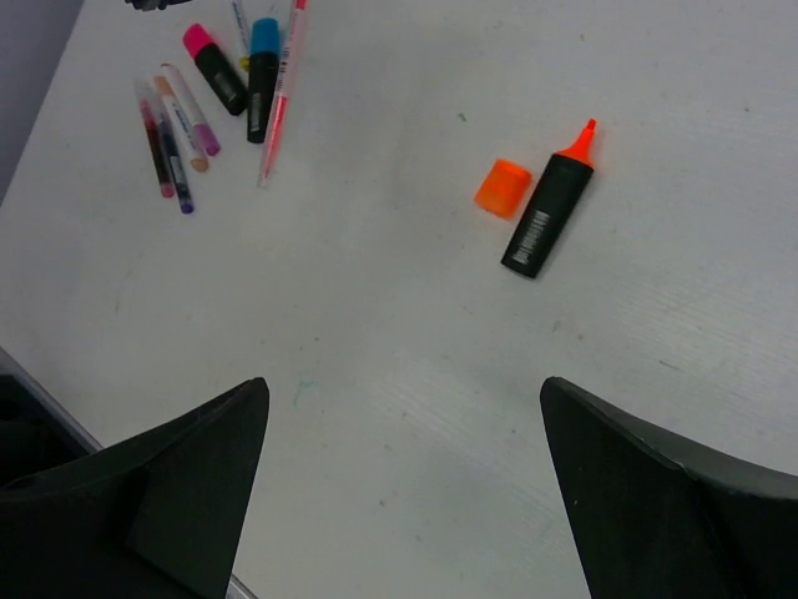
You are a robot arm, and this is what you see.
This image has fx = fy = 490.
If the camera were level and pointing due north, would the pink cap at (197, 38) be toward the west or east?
west

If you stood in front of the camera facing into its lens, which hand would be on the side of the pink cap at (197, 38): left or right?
right

